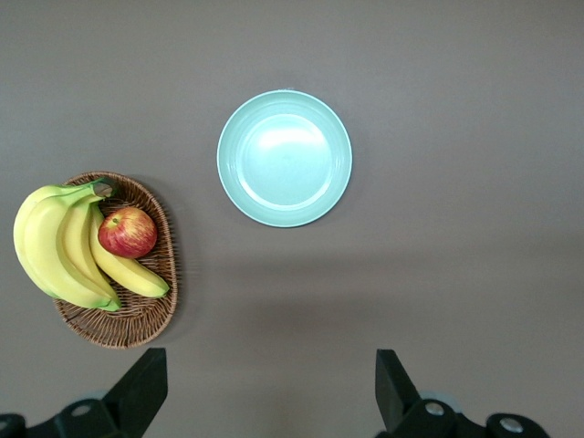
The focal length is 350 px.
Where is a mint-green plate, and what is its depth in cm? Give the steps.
Location: (285, 157)
Opposite edges: (254, 98), (314, 219)
Apparent span = √((314 − 254)² + (219 − 98)²) = 135 px
True span ≈ 19.7 cm
Depth = focal length × true span / apparent span = 350 × 19.7 / 135 = 51.1 cm
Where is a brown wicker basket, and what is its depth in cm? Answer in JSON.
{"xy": [142, 317], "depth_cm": 57.6}
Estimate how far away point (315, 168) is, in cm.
53.3
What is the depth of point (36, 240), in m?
0.460
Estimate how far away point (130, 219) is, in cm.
50.9
